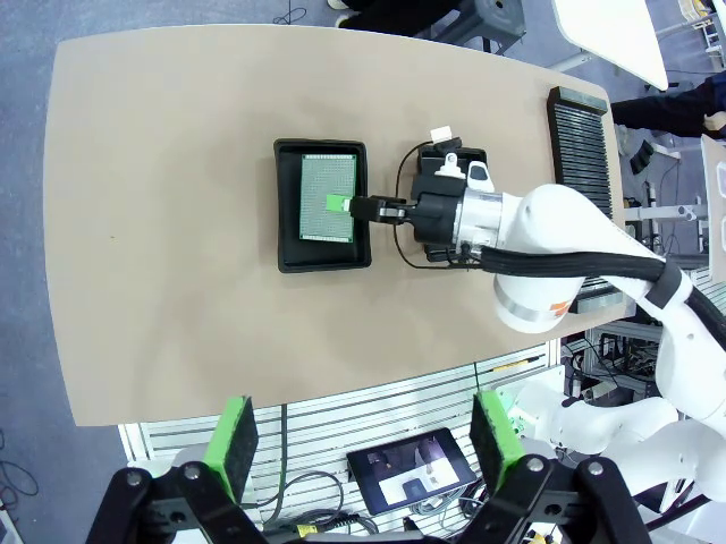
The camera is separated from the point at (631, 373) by 178.6 cm.
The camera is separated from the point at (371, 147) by 62.8 cm.
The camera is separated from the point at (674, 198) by 243.6 cm.
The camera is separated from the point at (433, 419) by 86.5 cm.
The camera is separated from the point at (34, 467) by 110.5 cm.
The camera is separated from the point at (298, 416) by 75.4 cm.
